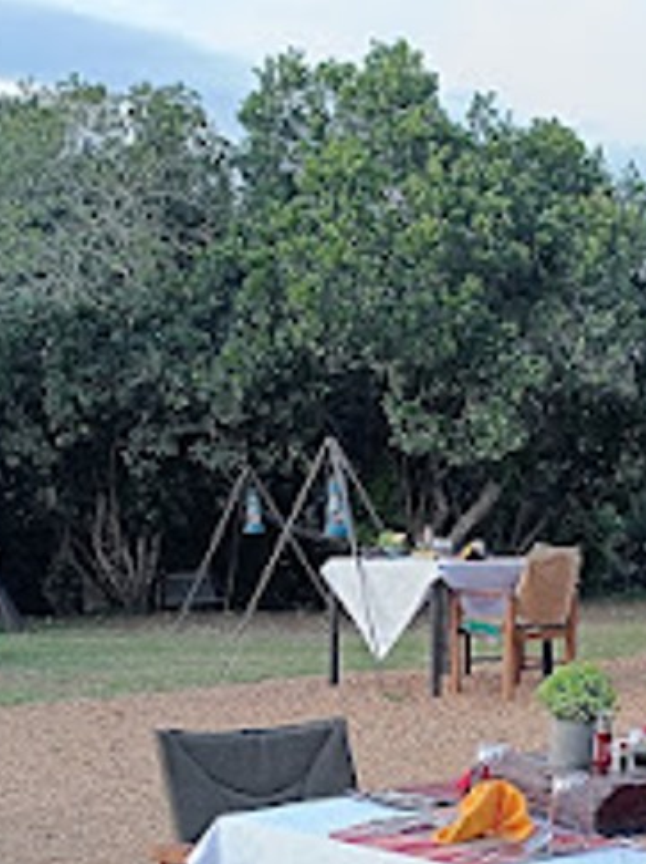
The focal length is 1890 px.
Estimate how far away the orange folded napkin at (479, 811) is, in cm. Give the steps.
Endpoints: (437, 831), (534, 827)
Physical span ≈ 16.2 cm
Span in pixels = √((534 - 437)² + (831 - 827)²) = 97 px
Depth = focal length × physical span / span in pixels = 1890 × 16.2 / 97 = 315.6 cm
